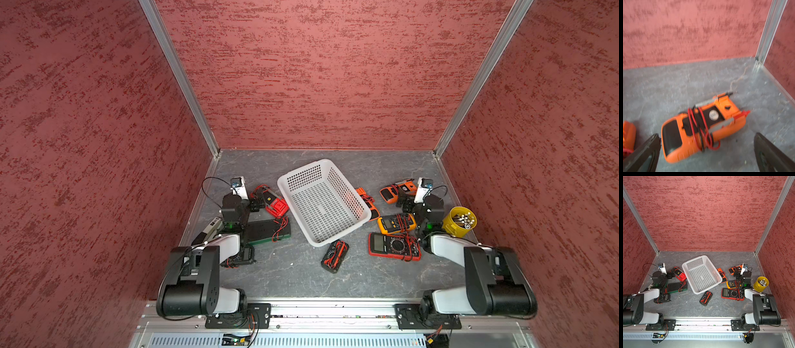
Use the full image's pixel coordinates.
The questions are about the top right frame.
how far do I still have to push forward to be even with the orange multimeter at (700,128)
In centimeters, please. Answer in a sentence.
Along the gripper's pointing direction, the orange multimeter at (700,128) lies ahead of the fingertips by 6.5 centimeters.
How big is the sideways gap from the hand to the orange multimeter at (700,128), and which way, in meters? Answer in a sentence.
With respect to the gripper tips, the lateral displacement of the orange multimeter at (700,128) is 0.010 meters to the left.
